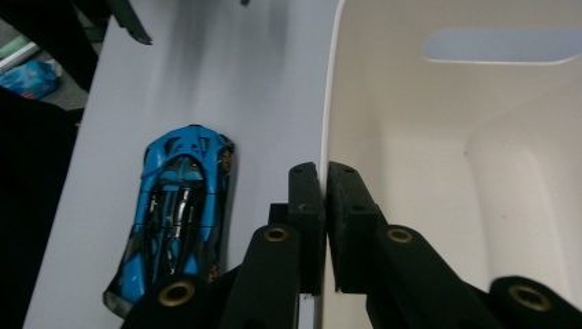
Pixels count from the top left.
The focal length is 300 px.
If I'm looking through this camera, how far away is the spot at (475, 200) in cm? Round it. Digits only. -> 22
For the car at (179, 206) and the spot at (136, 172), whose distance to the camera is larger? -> spot at (136, 172)
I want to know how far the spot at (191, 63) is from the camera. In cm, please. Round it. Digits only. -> 30
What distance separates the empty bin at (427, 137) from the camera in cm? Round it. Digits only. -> 24
